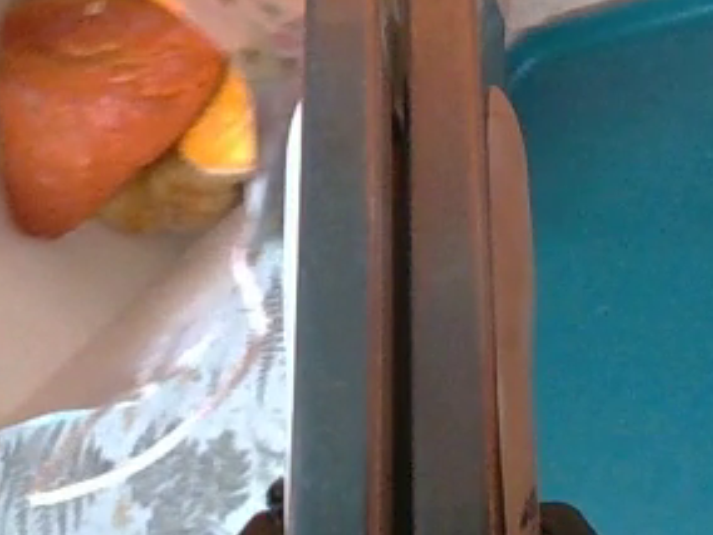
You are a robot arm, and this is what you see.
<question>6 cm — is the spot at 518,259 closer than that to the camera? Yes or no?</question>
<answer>no</answer>
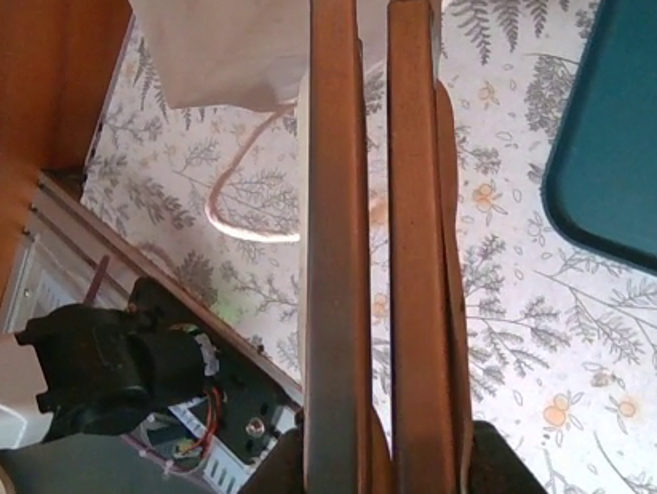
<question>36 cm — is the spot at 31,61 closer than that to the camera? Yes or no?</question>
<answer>no</answer>
